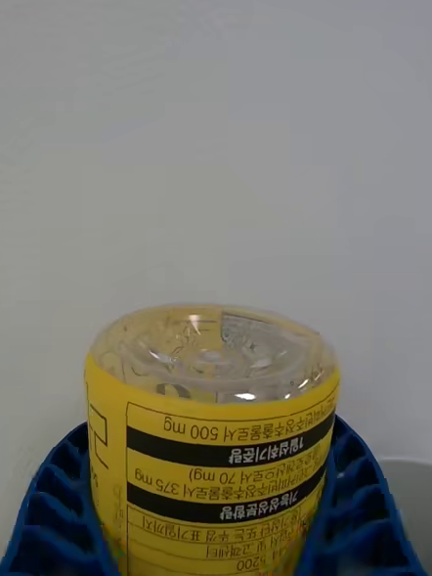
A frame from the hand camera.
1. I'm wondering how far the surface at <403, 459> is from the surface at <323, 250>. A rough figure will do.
It's about 22cm.
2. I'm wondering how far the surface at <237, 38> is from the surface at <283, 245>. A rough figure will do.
It's about 12cm.
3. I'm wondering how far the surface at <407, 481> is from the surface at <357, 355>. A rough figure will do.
It's about 14cm.
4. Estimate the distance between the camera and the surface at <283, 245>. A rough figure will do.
I'd estimate 25cm.
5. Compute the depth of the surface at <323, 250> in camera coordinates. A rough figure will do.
Looks like 27cm.
